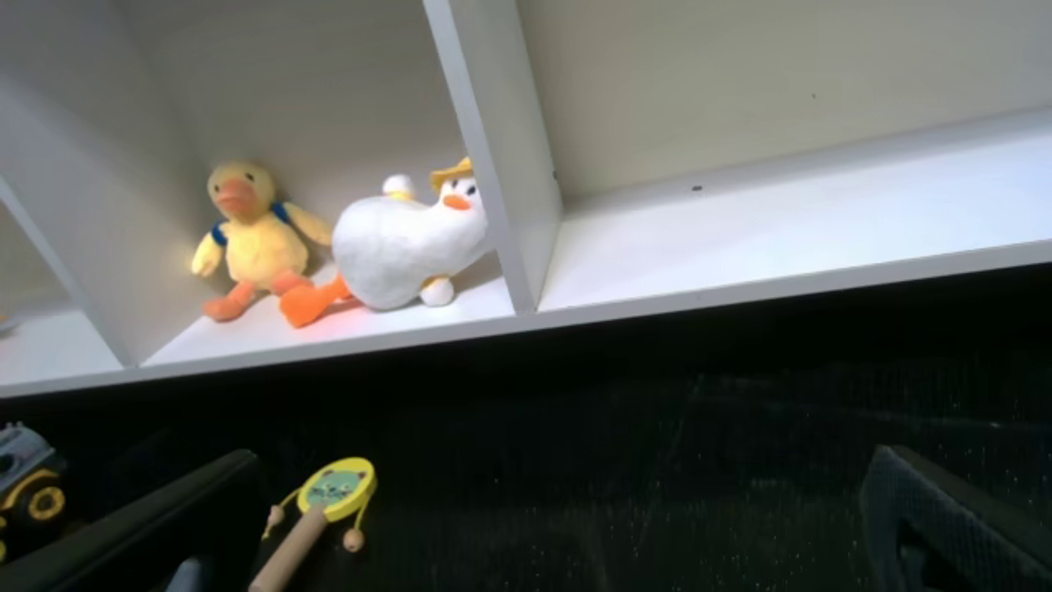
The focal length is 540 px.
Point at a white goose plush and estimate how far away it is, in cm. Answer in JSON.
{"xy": [406, 244], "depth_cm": 34.3}
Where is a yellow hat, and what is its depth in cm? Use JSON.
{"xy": [439, 173], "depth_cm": 35.7}
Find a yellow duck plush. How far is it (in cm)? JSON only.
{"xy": [257, 235], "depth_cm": 45.0}
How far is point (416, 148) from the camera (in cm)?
45.7
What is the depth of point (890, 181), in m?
0.356
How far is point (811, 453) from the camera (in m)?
0.290
